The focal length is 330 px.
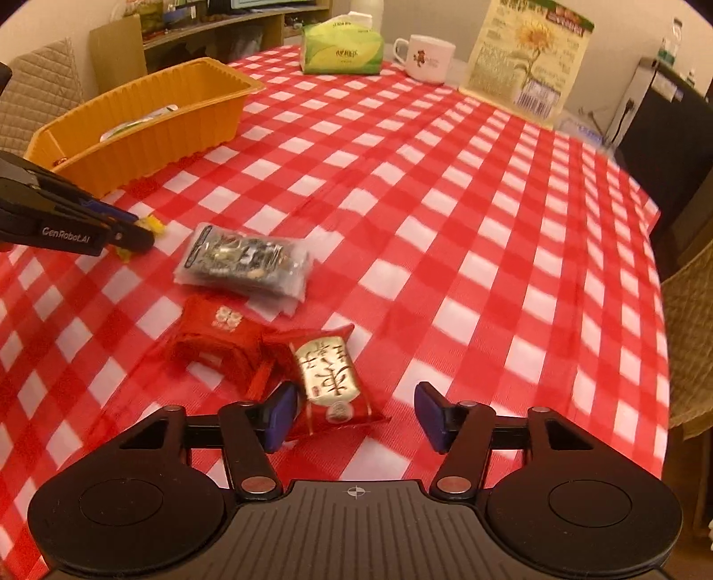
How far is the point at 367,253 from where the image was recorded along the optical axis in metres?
0.23

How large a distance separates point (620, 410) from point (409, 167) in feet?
0.94

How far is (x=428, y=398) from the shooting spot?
11.9 centimetres

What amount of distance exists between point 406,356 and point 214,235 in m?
0.14

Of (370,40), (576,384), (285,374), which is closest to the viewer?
(285,374)

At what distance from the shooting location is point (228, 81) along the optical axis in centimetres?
29.4

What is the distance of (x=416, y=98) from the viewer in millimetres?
428

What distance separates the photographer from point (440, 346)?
0.20m

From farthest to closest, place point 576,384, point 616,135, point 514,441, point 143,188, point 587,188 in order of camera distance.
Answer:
point 616,135 → point 587,188 → point 143,188 → point 576,384 → point 514,441

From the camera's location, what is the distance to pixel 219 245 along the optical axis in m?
0.20

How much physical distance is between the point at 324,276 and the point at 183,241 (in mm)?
114

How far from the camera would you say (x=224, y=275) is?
0.19m

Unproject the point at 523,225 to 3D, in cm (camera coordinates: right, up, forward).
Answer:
(15.9, 7.9, 28.1)

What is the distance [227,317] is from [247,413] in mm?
92

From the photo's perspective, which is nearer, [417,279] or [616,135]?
[417,279]

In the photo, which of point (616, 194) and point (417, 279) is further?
point (616, 194)

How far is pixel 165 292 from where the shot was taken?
199 millimetres

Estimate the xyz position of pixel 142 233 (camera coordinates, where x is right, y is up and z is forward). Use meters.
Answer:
(-0.153, 0.054, 0.200)

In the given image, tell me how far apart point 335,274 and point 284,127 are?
0.735 ft

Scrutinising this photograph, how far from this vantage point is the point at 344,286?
0.22 metres

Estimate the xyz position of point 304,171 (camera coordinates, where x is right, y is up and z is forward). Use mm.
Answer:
(-47, 126, 285)
